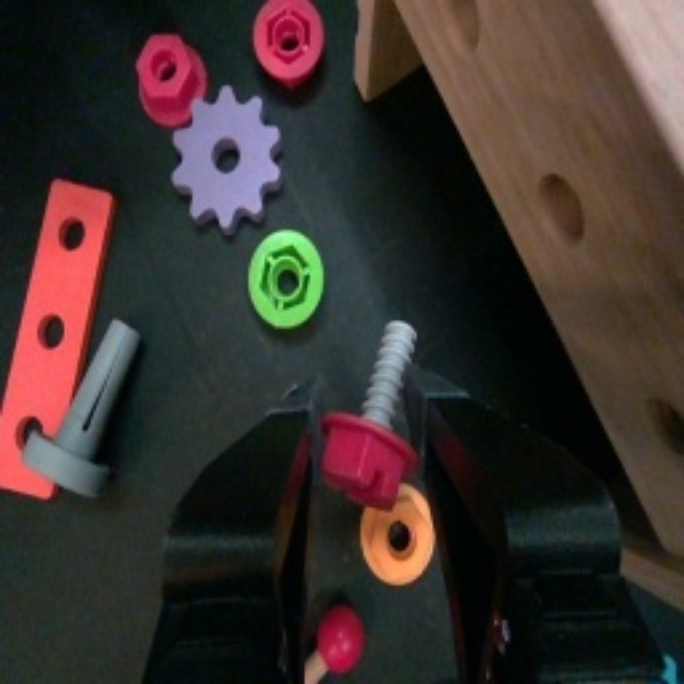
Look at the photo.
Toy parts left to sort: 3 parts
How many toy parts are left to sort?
3 parts
How far is the grey bolt near (x=94, y=428) from me, looking through this camera?
About 17 centimeters.
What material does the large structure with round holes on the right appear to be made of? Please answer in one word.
Wood
the depth at the spot at pixel (x=247, y=372)?
About 19 centimeters.
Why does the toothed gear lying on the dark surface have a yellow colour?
The gear is purple, not yellow.
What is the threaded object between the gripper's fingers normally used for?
Fastening parts together
How long would a straight line from the grey bolt near (x=94, y=428) to the red bar near (x=60, y=268) be?
About 6 centimeters.
